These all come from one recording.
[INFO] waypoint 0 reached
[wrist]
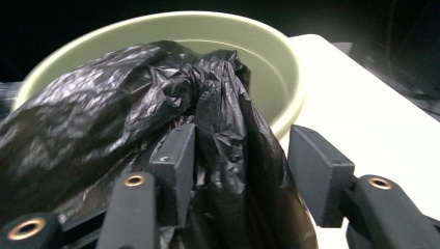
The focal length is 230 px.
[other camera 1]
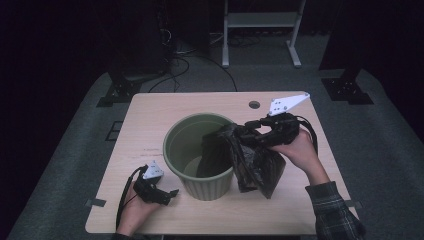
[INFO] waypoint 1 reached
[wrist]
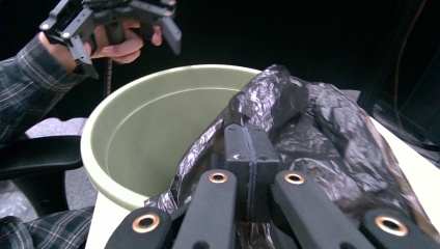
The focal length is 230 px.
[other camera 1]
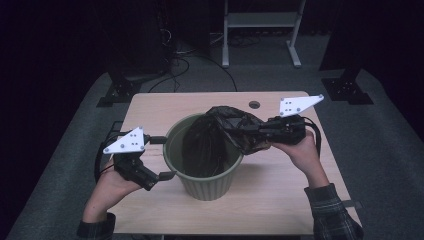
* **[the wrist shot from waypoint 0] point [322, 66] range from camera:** 51.5 centimeters.
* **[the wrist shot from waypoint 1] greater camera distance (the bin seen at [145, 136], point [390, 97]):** Point [390, 97].
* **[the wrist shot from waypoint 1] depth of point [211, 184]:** 6.8 centimeters.
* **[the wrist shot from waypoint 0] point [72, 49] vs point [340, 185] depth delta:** 13.9 centimeters.
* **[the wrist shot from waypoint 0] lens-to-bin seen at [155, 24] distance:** 25.5 centimeters.
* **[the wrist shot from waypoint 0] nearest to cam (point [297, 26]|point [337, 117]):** Point [337, 117].
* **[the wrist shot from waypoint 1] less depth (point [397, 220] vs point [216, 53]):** Point [397, 220].
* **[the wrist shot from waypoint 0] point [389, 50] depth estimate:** 139.9 centimeters.
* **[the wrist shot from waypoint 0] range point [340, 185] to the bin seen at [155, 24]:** 25.3 centimeters.
